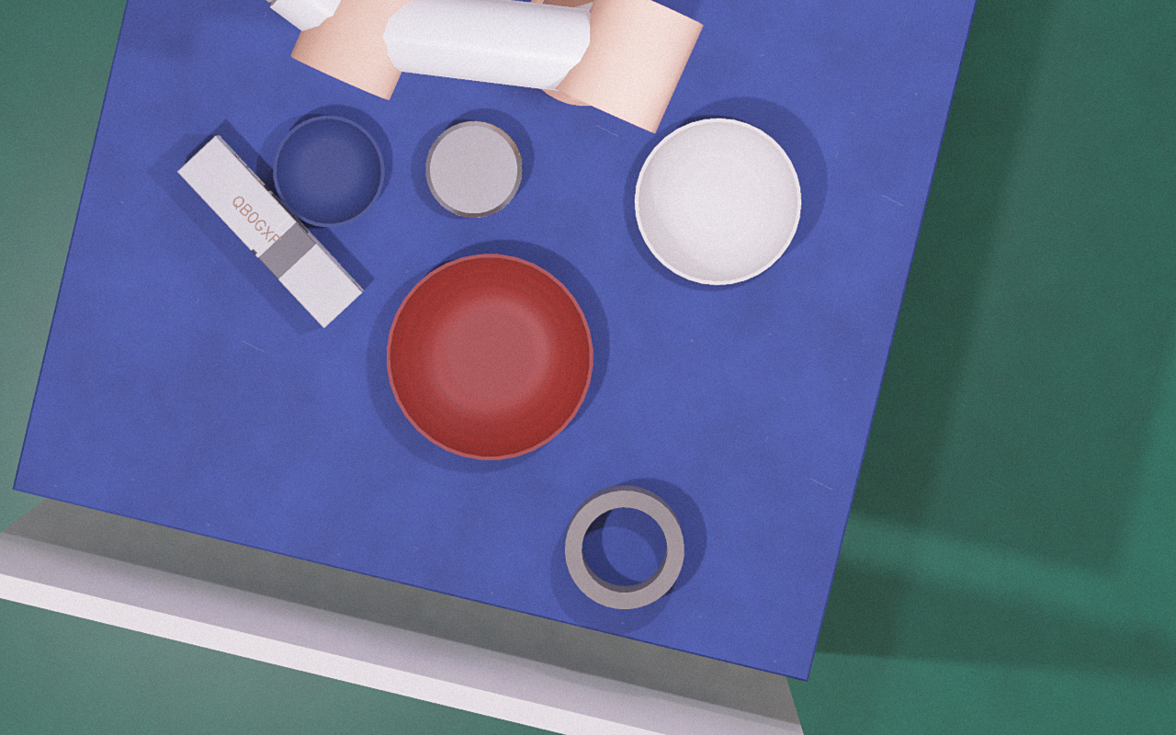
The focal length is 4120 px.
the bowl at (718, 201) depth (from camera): 3.66 m.
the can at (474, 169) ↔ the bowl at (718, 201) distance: 0.22 m.
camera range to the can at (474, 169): 3.63 m.
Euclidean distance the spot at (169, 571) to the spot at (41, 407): 0.21 m.
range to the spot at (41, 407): 3.68 m.
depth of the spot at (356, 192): 3.66 m.
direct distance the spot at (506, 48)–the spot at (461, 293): 0.39 m.
